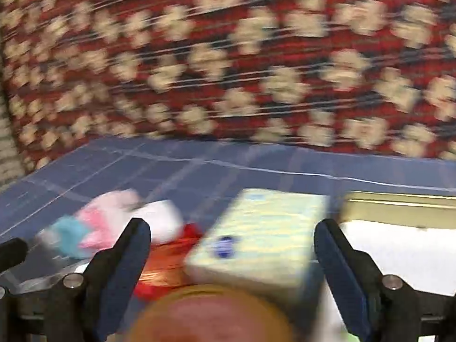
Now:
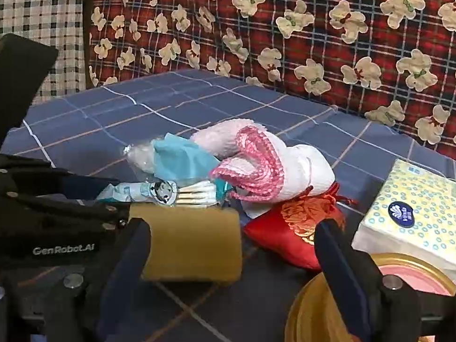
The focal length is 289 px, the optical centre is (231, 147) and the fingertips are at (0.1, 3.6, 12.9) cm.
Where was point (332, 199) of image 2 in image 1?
[184, 241]
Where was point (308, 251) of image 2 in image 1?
[148, 291]
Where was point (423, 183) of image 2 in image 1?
[263, 209]
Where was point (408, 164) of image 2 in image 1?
[255, 191]
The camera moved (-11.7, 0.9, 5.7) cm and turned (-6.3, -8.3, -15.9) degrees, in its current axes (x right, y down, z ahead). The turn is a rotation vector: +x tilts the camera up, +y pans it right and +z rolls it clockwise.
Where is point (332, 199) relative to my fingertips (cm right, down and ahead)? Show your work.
In image 1: (184, 241)
Lens distortion: too large to triangulate
Depth by eye ≈ 24.6 cm
Right of the camera ≈ 9.1 cm
Down from the camera ≈ 4.8 cm
Offset = (right, down, depth) − fingertips = (9.1, 4.8, 24.6) − (0.1, 3.6, 12.9) = (9.0, 1.2, 11.7) cm
Between the fingers? no
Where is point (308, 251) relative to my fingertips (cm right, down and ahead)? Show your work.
In image 1: (148, 291)
Lens distortion: too large to triangulate
Depth by eye ≈ 18.2 cm
Right of the camera ≈ 5.2 cm
Down from the camera ≈ 7.1 cm
Offset = (right, down, depth) − fingertips = (5.2, 7.1, 18.2) − (0.1, 3.6, 12.9) = (5.1, 3.5, 5.3) cm
Between the fingers? no
